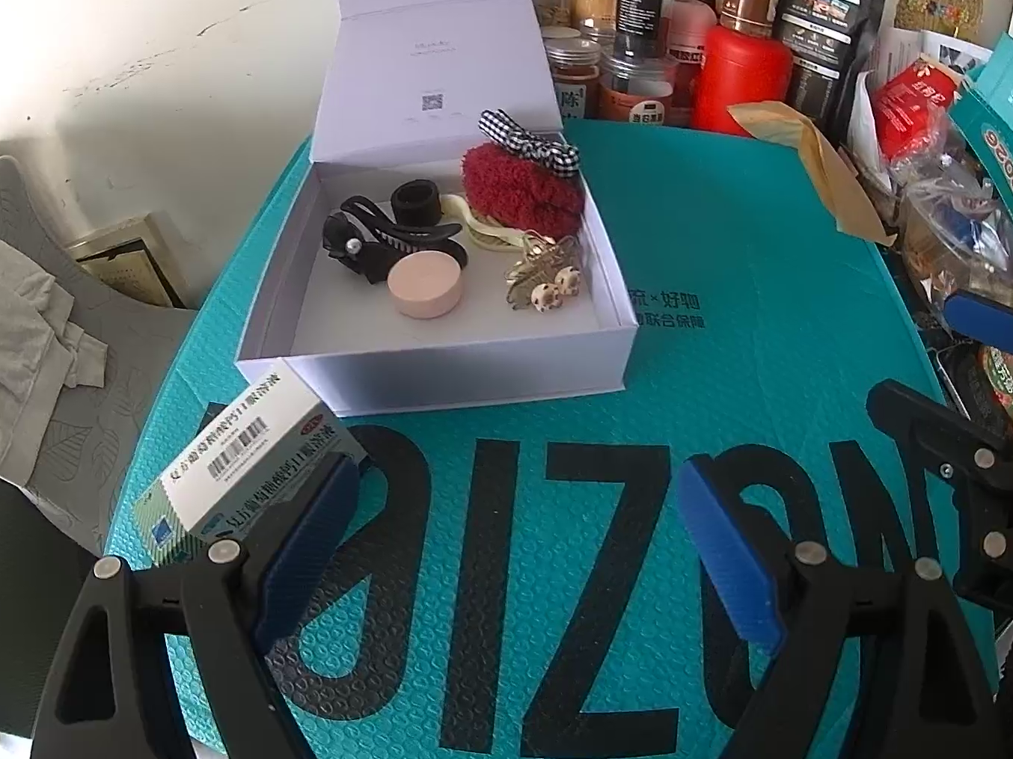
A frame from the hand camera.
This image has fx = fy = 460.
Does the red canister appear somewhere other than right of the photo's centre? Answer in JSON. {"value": "no"}
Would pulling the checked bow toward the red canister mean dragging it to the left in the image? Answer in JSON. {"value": "no"}
